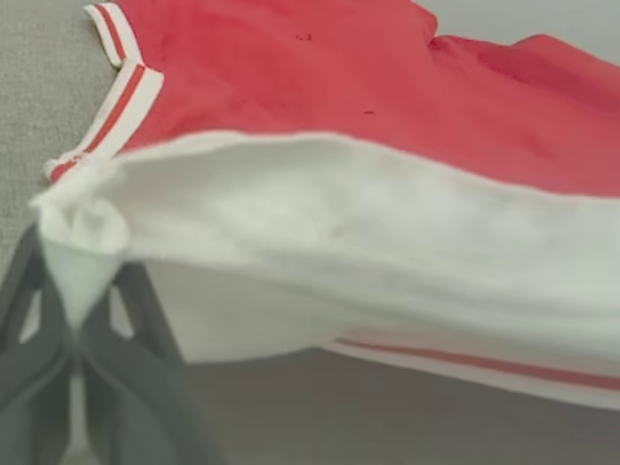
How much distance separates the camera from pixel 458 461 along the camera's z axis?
0.224 meters

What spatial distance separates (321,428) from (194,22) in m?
0.197

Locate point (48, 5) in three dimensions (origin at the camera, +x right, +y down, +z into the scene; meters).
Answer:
(-0.120, -0.106, 0.330)

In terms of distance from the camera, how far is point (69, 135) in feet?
0.842

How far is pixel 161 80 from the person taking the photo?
11.74 inches

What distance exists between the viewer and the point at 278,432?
0.674ft

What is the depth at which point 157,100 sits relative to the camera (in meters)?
0.286

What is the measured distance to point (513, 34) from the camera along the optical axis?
0.647 meters

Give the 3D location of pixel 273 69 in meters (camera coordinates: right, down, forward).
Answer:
(-0.015, -0.069, 0.322)

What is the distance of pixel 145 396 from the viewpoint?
2.89 inches

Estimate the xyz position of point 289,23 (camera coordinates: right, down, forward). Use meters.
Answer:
(-0.010, -0.101, 0.369)

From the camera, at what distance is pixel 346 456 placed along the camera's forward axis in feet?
0.688

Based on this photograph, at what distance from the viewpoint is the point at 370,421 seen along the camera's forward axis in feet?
0.724

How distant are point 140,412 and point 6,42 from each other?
0.262 meters
